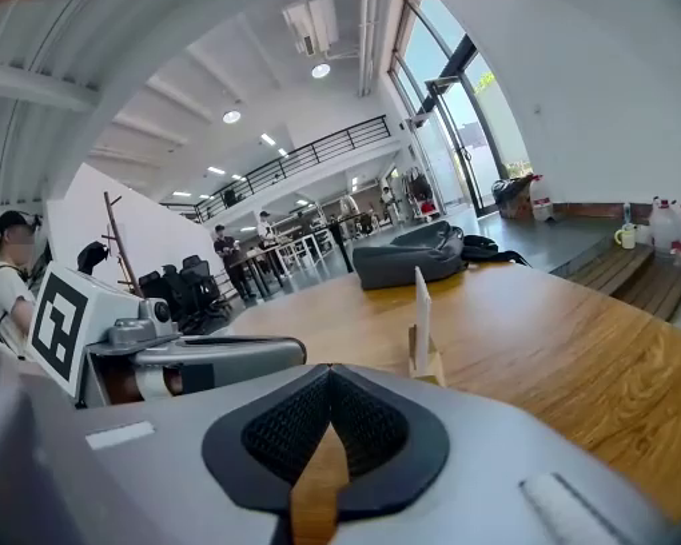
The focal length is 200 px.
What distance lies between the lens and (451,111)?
2.670 metres

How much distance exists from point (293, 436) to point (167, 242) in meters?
4.472

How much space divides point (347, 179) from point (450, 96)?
11.049 feet

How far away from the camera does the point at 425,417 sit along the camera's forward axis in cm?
5.8

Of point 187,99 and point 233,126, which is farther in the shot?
point 233,126

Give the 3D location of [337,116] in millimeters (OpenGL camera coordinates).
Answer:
(-58, 4446, -4881)

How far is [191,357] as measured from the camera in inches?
4.13

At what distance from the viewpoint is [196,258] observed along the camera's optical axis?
292.3 centimetres

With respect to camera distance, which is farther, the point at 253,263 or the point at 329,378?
the point at 253,263

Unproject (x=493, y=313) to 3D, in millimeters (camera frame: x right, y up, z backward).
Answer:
(257, -70, -295)

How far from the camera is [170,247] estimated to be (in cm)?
309.1

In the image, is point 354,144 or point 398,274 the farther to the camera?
point 354,144

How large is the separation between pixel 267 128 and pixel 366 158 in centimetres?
290.8

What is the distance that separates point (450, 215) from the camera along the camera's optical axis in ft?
13.288

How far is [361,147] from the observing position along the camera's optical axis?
5158 mm

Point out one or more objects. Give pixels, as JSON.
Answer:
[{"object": "card", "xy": [421, 302]}]

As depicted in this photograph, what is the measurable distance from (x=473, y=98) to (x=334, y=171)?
3841 millimetres

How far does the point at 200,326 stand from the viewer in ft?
8.288
